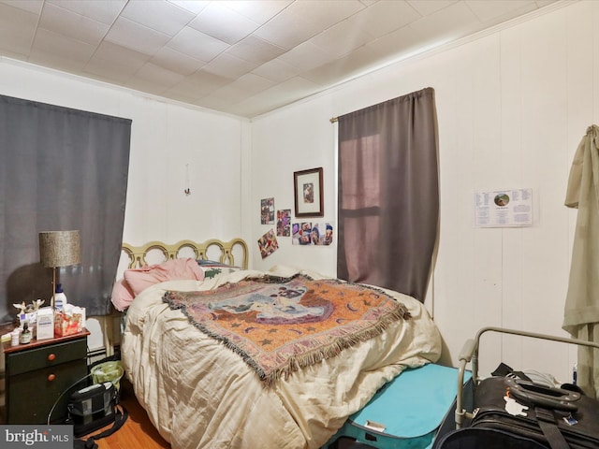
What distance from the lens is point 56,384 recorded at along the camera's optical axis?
2.13 m

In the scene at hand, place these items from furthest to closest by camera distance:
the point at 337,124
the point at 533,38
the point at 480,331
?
the point at 337,124, the point at 533,38, the point at 480,331

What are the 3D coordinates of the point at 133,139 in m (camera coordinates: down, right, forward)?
(-0.77, -1.52, 3.03)

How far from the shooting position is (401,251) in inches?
97.9

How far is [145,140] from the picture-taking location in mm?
3107

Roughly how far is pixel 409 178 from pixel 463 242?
58cm

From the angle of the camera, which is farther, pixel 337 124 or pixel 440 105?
pixel 337 124

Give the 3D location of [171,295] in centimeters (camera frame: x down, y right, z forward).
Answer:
(51, -92, 239)

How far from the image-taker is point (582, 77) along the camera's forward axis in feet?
5.85

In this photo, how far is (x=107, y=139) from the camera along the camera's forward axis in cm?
284

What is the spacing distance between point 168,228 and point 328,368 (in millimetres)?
2316

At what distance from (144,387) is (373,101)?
265 cm

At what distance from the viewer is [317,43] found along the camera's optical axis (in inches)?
88.9

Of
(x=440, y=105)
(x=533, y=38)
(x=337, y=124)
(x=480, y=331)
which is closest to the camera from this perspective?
(x=480, y=331)

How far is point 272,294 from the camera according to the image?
251 cm

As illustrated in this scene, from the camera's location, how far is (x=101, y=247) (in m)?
2.80

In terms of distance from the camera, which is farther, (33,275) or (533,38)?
(33,275)

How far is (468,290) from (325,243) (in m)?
1.28

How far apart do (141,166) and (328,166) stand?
1736mm

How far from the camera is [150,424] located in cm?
224

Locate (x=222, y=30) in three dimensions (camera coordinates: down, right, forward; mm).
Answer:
(-1226, -487, 2096)

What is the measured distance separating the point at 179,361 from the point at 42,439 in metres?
0.93

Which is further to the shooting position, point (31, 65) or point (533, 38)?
point (31, 65)
